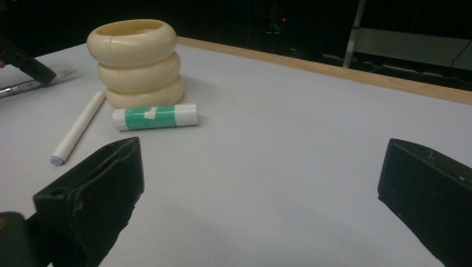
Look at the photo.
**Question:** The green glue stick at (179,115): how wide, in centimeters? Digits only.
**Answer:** 2.3

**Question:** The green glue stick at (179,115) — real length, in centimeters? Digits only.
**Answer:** 9.5

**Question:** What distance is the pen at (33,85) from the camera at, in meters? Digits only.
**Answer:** 0.383

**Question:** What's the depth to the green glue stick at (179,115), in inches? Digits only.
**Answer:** 11.0

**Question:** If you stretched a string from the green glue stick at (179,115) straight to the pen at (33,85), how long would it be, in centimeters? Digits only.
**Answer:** 28.4

